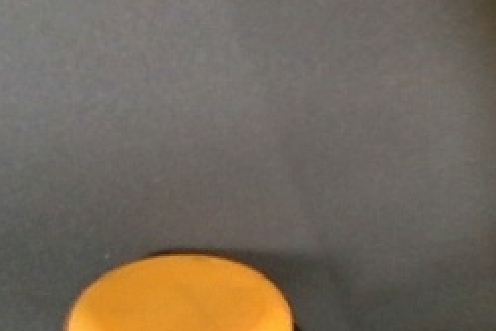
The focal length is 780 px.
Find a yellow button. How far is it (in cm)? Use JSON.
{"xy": [170, 327], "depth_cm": 13.3}
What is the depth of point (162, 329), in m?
0.133
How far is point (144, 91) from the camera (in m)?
0.148
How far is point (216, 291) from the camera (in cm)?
14.2
